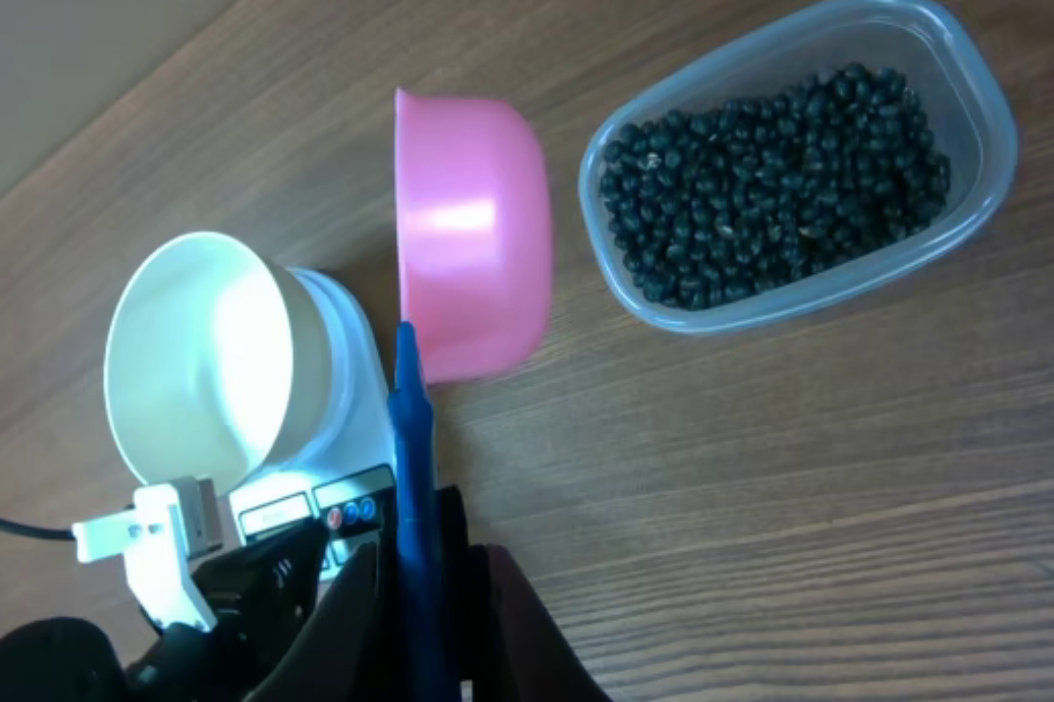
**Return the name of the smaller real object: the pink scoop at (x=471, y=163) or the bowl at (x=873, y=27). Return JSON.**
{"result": "pink scoop"}

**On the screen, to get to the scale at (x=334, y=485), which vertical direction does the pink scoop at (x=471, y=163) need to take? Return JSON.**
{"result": "down"}

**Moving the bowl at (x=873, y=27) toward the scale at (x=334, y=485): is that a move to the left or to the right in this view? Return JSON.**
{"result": "left"}

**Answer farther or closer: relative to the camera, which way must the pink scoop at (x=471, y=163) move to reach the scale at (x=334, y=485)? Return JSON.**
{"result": "farther"}

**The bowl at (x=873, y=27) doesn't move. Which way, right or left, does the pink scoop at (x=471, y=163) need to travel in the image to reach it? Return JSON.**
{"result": "right"}

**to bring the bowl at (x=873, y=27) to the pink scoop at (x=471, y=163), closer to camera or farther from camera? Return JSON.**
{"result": "closer"}

